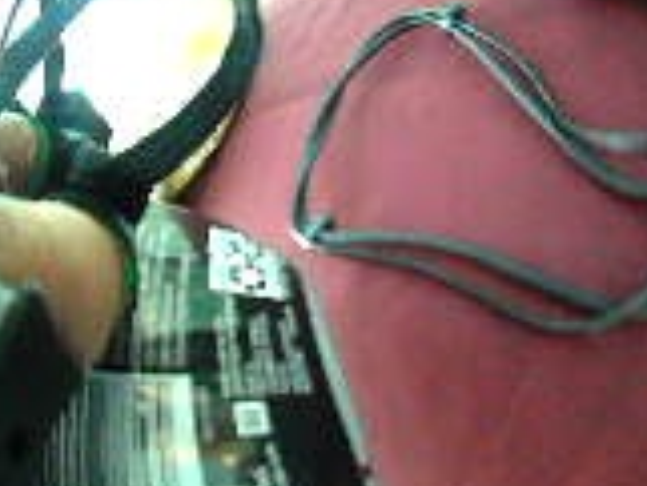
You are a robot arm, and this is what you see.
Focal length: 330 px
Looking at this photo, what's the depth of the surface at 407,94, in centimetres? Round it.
13 centimetres
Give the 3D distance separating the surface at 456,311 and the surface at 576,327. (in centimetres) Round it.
4 centimetres
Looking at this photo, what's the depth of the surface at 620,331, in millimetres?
61 millimetres
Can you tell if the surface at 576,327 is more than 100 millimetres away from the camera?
no
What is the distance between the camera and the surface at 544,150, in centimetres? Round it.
9 centimetres
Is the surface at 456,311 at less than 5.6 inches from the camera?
yes
